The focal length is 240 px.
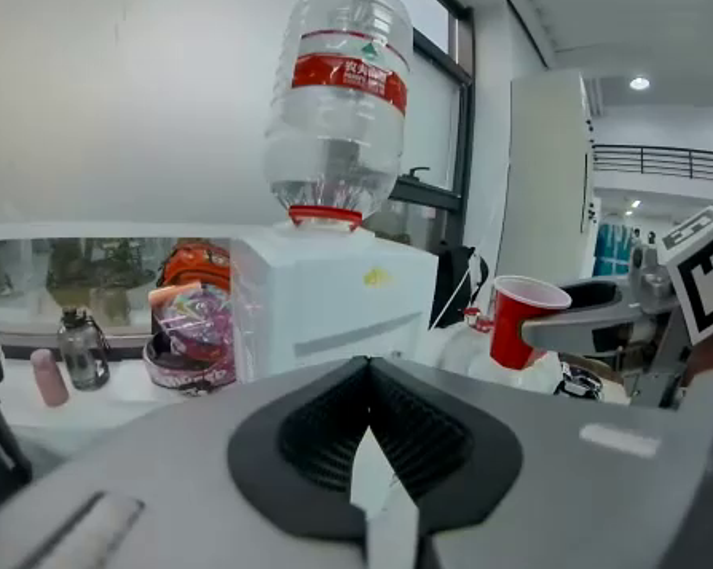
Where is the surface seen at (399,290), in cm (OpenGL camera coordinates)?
(6.1, -1.0, -33.9)

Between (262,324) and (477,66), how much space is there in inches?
68.91

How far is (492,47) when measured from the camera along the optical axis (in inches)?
35.17

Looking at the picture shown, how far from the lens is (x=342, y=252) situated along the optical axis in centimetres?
27.2

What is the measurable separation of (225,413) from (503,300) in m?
0.21

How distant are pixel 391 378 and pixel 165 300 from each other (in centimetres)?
61.8

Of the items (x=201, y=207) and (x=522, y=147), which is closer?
(x=201, y=207)

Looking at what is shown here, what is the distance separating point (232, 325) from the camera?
0.55 meters

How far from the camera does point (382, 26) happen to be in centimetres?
24.5

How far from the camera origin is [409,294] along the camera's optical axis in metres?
0.35

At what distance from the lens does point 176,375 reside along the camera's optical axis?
49.1 centimetres

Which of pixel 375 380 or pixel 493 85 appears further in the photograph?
pixel 493 85

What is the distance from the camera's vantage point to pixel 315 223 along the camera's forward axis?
1.052 feet

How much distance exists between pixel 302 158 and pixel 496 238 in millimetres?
1194

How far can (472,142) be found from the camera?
1158 millimetres

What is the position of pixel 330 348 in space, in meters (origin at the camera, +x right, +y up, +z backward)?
(-0.034, -0.085, -0.320)

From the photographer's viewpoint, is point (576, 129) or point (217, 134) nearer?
point (217, 134)

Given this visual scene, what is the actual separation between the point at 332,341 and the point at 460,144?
1.37 m

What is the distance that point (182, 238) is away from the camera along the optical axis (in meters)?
0.63

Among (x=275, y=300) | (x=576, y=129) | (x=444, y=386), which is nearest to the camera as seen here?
(x=444, y=386)

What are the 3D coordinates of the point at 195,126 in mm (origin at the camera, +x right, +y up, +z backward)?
(-484, 447, -543)

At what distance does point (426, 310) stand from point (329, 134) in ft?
1.02

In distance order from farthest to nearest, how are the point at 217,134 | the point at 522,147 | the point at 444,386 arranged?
the point at 522,147
the point at 217,134
the point at 444,386
